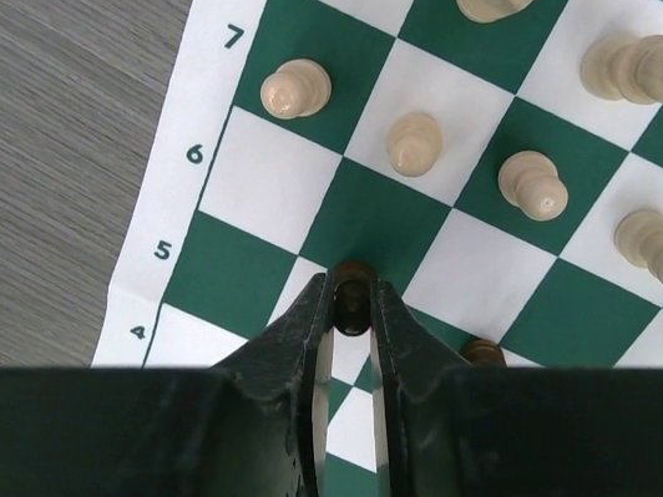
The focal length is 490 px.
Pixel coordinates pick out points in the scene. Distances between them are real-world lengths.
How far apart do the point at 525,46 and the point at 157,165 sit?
115 millimetres

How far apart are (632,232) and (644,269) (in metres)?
0.017

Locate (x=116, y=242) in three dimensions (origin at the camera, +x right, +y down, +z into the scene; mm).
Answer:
(-74, -2, 172)

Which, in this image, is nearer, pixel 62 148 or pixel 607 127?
pixel 607 127

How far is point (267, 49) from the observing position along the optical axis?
0.138 metres

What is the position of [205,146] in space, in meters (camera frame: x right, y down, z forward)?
(-0.039, -0.032, 0.152)

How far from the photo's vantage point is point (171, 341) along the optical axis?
184 millimetres

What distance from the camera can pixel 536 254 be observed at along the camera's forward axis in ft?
0.485

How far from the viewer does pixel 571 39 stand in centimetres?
12.3

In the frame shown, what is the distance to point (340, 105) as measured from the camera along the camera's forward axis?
0.140 metres

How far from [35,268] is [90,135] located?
58mm

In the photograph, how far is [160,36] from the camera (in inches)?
5.59

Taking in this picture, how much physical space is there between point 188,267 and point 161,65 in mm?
66

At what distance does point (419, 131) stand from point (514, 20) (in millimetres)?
41

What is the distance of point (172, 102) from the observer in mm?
149

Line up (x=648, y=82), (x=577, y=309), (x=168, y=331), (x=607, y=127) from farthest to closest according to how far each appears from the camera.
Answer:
(x=168, y=331) → (x=577, y=309) → (x=607, y=127) → (x=648, y=82)

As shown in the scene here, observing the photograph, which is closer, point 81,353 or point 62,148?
point 62,148

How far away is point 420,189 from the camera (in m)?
0.146

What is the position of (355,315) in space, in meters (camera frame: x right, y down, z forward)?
(0.007, 0.019, 0.138)

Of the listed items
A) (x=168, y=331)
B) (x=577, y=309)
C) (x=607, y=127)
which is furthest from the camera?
(x=168, y=331)

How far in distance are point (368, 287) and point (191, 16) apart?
0.093 meters

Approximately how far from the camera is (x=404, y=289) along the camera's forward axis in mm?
160

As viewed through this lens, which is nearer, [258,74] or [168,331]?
[258,74]
